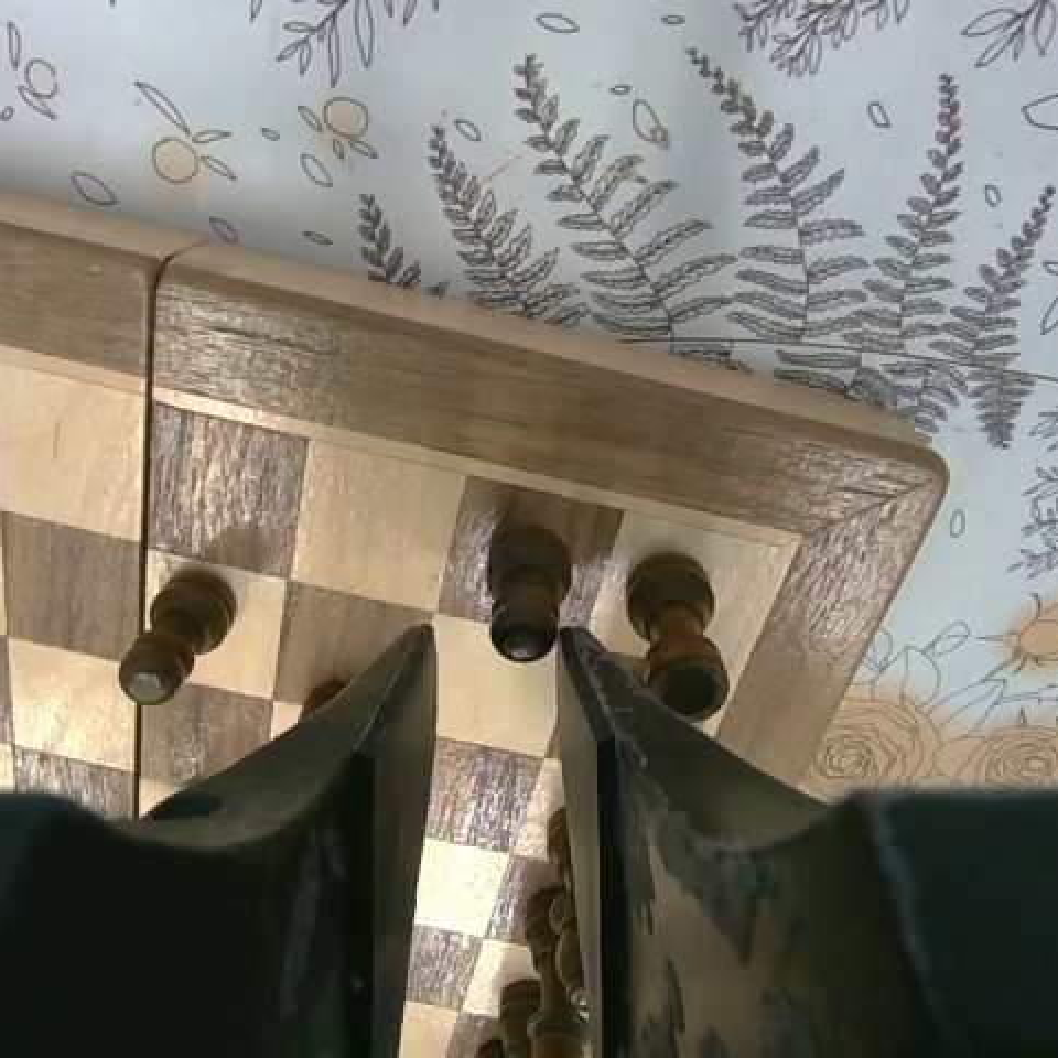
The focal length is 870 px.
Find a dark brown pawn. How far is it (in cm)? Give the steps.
Location: (195, 607)
Endpoints: (123, 691), (221, 583)
Span in the image = sqrt((221 - 123)^2 + (691 - 583)^2) = 146 px
Physical span ≈ 2.8 cm
Distance from the camera = focal length * physical span / span in the image = 870 * 2.8 / 146 = 16.7 cm
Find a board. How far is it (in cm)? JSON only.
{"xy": [322, 439], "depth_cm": 15.6}
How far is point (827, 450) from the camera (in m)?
0.151
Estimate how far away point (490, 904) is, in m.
0.209
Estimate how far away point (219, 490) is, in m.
0.162
